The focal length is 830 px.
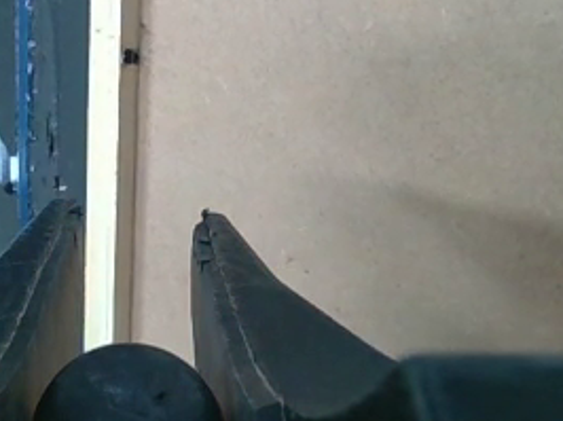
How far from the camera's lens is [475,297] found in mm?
161

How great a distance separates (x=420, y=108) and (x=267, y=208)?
0.05 m

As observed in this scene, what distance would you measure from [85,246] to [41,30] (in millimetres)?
168

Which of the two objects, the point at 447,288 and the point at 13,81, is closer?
the point at 447,288

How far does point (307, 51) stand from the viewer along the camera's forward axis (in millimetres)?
178

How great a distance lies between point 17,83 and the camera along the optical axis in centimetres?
27.8

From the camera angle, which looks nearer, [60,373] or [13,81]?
[60,373]

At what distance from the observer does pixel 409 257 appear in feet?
0.56

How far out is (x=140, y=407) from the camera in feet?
0.30

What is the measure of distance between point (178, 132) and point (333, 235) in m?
0.05

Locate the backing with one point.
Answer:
(485, 5)

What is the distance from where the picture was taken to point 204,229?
0.437 feet

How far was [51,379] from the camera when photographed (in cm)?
7.5

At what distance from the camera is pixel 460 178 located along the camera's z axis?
0.16m

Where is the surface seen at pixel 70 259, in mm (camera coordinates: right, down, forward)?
(-29, 7, 114)

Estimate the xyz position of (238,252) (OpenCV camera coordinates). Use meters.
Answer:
(-0.007, 0.006, 0.123)

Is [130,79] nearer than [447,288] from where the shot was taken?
No

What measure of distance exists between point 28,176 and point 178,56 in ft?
0.34
